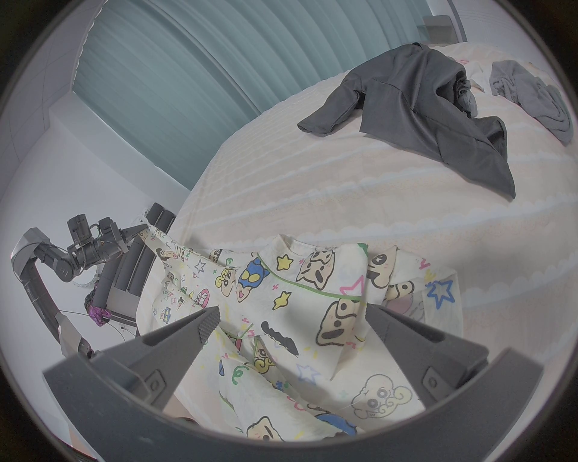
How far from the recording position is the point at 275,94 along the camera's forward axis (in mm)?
1027

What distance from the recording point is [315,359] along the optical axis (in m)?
0.10

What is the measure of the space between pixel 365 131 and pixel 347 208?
6.11 inches

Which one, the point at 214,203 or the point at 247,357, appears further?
the point at 214,203

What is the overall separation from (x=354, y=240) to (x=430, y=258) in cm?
8.2

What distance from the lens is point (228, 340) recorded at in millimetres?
162

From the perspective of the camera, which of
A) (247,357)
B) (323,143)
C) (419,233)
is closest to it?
(419,233)

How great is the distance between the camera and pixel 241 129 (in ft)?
3.47

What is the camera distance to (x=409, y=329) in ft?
0.17

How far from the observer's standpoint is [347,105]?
0.27 m

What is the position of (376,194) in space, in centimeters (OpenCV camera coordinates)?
(11.2, -4.6, 17.8)

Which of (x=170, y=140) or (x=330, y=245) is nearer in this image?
(x=330, y=245)

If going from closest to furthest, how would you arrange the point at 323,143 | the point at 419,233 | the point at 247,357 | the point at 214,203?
the point at 419,233 → the point at 247,357 → the point at 323,143 → the point at 214,203

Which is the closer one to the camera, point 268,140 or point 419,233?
point 419,233

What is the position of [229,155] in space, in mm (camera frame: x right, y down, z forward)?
(-321, -417, 768)

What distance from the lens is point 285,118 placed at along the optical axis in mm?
575

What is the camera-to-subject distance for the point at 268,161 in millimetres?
413

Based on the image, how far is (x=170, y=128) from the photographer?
4.182 feet

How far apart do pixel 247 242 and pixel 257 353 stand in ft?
0.58

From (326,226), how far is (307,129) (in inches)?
11.10

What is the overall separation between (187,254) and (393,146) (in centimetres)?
41.1

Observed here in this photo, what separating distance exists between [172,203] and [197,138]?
1.05 metres

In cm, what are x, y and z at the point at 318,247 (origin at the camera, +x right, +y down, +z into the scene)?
(3.8, 2.0, 18.7)
